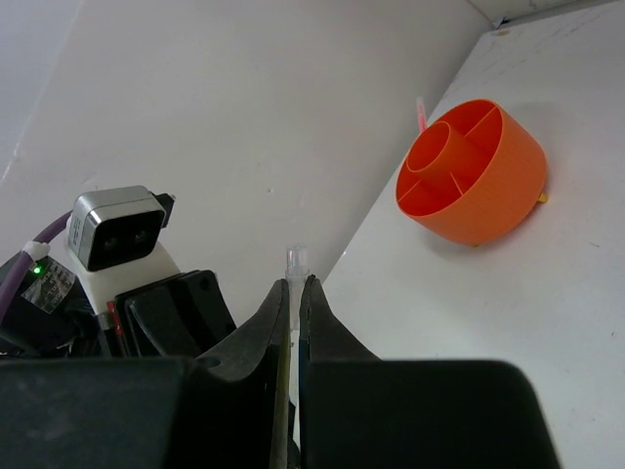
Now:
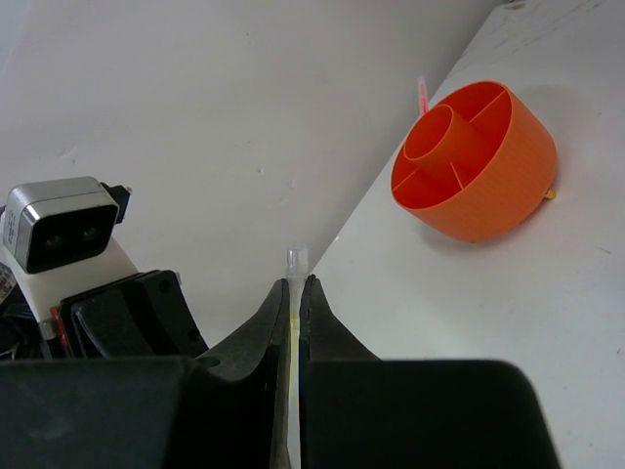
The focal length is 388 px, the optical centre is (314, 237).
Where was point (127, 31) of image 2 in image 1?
[148, 66]
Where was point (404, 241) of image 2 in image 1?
[410, 250]
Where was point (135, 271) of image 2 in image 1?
[177, 271]
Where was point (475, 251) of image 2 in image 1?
[477, 254]
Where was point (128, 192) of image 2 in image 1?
[172, 199]
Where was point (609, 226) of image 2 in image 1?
[596, 223]
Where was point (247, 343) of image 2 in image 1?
on the gripper
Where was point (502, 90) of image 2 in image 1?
[493, 107]
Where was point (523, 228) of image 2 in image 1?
[520, 230]
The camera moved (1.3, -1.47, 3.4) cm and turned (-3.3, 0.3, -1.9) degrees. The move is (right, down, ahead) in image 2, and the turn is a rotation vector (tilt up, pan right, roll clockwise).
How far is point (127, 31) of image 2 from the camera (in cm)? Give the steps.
In image 1: (148, 66)
Lens distortion: small
Corrected for the turn = (148, 66) rotated by (3.3, -0.3, 1.9) degrees = (147, 32)
Parallax in x = 147 - 127 = 20 px
Pixels from centre = 147 - 314 = -167 px
Depth = (focal length * move right - pixels from centre * move ahead) / parallax = (388 * 1.3 - (-167) * 3.4) / 20 = (504.4 - (-567.8)) / 20 = 1072.2 / 20 = 53.6 cm
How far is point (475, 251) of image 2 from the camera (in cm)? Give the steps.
In image 1: (477, 254)
Lens distortion: small
Corrected for the turn = (477, 254) rotated by (3.3, -0.3, 1.9) degrees = (474, 237)
Parallax in y = 237 - 251 = -14 px
Pixels from centre = 237 - 237 = 0 px
Depth = (focal length * move down - pixels from centre * move ahead) / parallax = (388 * (-1.47) - 0 * 3.4) / (-14) = (-570.36 - 0) / (-14) = -570.36 / (-14) = 40.7 cm
